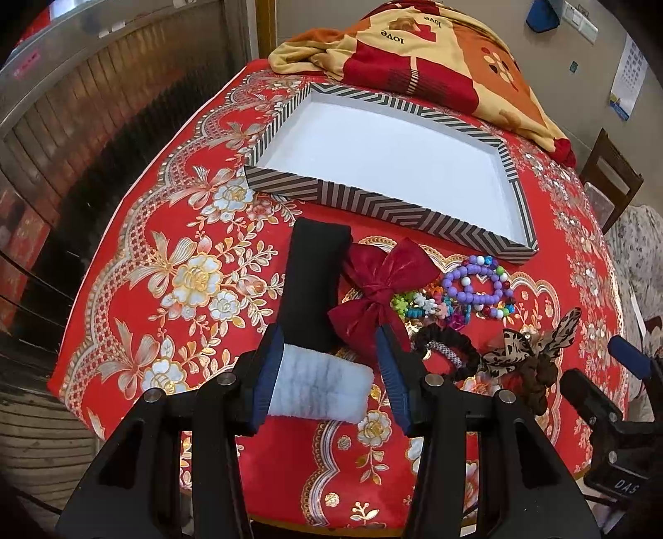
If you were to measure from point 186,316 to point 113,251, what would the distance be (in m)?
0.14

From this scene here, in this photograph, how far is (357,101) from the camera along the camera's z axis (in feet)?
1.10

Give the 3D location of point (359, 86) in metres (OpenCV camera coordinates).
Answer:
(0.059, -0.354, 0.394)

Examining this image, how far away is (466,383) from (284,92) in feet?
1.63

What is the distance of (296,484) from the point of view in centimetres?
14.6

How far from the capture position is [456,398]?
0.07 m

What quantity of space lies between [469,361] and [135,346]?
297 millimetres

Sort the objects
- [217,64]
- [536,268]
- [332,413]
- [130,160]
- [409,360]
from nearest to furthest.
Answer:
[409,360] → [332,413] → [536,268] → [130,160] → [217,64]

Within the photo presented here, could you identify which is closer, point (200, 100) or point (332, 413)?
point (332, 413)

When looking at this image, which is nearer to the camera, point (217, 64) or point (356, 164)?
point (356, 164)

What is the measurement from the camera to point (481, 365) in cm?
19.3

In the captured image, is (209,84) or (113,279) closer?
(113,279)

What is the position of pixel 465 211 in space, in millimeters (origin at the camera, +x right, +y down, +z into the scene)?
(163, -71, 267)

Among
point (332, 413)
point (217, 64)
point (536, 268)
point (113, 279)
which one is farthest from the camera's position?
point (217, 64)

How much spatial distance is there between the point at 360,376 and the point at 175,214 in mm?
246

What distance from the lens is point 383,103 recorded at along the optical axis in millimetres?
329

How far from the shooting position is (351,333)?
17.7 cm

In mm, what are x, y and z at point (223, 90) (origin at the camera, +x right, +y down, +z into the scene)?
(-210, -362, 386)

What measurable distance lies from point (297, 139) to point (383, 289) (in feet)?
0.75

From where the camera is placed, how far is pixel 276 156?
28.2cm

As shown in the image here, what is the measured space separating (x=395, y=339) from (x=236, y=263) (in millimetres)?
166

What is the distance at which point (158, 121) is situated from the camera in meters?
0.36

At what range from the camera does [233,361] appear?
185 mm
